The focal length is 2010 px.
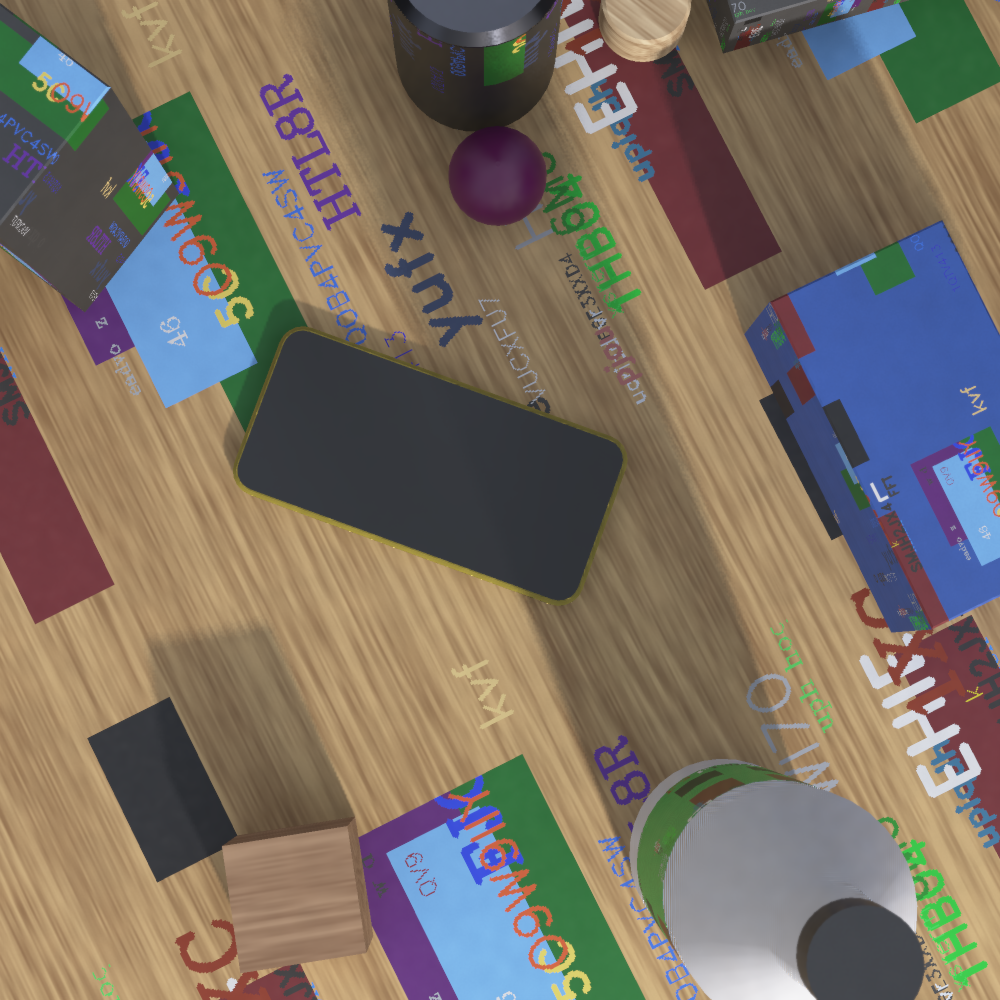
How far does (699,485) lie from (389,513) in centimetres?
12.7

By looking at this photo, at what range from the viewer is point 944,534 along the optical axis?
744 mm

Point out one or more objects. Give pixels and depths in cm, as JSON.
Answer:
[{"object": "phone", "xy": [430, 466], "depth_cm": 81.2}, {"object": "ball", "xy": [497, 176], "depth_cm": 79.1}]

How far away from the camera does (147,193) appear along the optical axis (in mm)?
790

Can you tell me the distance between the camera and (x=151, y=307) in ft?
2.71

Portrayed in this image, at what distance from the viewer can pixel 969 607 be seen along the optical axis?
2.433ft

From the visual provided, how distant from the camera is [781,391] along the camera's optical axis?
0.81 metres

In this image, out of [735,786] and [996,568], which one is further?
[996,568]

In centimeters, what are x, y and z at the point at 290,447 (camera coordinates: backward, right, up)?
(-81.2, -8.5, 2.1)

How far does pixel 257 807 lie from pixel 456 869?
3.30 inches

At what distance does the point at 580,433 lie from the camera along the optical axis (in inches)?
32.04

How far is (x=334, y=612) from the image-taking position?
815 mm

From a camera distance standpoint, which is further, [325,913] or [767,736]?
[767,736]

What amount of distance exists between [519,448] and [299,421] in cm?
9.0

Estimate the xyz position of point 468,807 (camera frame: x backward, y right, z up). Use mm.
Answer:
(-809, -13, -124)

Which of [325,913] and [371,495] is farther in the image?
[371,495]

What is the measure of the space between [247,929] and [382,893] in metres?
0.07

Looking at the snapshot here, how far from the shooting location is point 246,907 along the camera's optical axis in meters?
0.76
